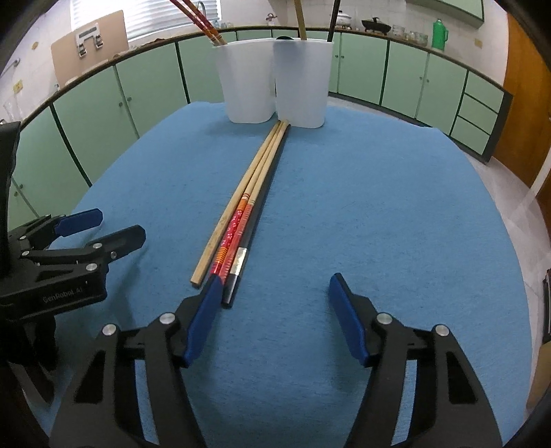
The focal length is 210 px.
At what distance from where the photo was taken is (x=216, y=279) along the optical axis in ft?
0.37

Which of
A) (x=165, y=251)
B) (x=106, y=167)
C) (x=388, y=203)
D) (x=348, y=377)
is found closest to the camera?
(x=348, y=377)

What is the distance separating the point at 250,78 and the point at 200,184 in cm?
15.0

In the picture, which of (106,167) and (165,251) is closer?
(165,251)

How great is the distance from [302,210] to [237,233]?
0.180ft

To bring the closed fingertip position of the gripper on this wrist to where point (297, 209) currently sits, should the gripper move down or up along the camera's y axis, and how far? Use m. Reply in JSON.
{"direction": "up", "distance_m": 0.049}

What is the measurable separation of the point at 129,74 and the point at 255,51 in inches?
47.61

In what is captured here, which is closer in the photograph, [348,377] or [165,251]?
[348,377]

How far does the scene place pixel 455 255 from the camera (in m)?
0.13

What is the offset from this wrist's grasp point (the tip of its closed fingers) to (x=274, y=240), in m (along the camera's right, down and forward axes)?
(-0.003, -0.025, 0.024)

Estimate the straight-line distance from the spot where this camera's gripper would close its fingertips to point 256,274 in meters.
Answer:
0.02

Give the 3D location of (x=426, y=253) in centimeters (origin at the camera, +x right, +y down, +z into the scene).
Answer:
(11.9, 2.3, 13.7)

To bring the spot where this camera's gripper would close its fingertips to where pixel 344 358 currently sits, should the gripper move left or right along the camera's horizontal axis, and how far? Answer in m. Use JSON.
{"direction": "right", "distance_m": 0.038}

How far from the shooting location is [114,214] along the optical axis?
181 mm

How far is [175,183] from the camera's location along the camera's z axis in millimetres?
201

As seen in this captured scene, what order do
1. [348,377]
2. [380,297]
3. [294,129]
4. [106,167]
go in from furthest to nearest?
[106,167] > [294,129] > [380,297] > [348,377]

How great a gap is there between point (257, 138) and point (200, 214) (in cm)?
13.0

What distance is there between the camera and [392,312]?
0.11 metres

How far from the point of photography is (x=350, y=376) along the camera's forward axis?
92 millimetres

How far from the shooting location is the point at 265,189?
18.4 centimetres

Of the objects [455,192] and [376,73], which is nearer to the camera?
[455,192]

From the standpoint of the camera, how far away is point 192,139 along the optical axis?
0.26 metres

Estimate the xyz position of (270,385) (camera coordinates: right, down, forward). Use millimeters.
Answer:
(-4, 88, 91)

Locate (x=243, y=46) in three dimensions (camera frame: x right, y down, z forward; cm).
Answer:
(-3.9, -20.7, 17.7)

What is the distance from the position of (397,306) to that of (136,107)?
1.46m

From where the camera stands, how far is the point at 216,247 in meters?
0.15

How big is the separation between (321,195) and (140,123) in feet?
4.48
